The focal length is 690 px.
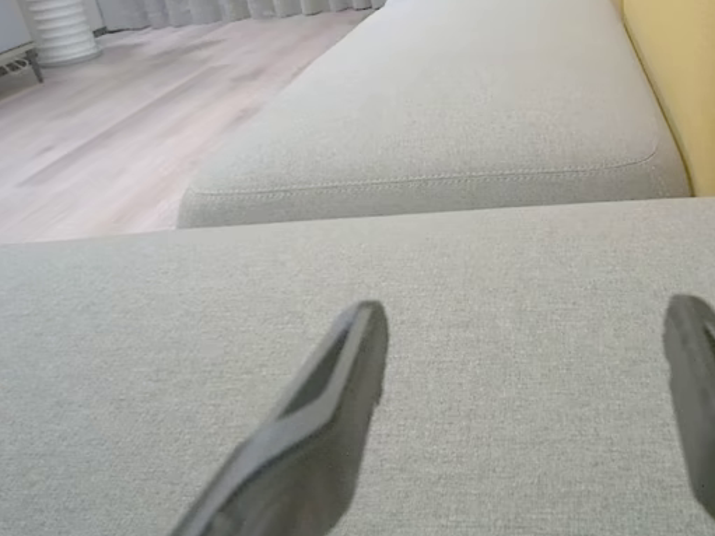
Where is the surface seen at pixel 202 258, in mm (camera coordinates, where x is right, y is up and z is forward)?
(-109, 7, 540)

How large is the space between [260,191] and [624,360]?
1.698 ft

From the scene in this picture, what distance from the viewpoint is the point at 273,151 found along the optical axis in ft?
2.647

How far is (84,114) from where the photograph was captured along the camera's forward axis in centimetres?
267.4

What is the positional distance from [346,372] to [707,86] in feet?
2.100

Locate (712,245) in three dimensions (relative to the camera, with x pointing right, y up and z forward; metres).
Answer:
(0.223, 0.014, 0.402)

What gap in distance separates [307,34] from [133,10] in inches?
51.84

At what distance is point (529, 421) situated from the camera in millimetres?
304

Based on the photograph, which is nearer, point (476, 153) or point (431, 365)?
point (431, 365)

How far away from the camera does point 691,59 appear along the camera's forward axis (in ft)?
2.133

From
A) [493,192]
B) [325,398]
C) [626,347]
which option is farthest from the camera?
[493,192]

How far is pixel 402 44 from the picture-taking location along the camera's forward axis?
1.121m

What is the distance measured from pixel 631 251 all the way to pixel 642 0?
0.807 meters

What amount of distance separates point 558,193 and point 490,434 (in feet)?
1.384

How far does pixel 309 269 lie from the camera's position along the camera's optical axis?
0.480m

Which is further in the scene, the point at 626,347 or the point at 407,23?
the point at 407,23

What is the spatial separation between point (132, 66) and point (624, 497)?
339.2 centimetres

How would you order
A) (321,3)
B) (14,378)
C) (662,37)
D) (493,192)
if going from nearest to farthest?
1. (14,378)
2. (493,192)
3. (662,37)
4. (321,3)

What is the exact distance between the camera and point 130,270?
0.545 meters

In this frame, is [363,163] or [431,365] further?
[363,163]

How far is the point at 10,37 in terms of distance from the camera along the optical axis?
10.343 feet

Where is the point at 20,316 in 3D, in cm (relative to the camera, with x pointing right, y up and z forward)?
(-21.7, -3.2, 51.0)

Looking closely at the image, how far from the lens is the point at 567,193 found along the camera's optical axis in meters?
0.670
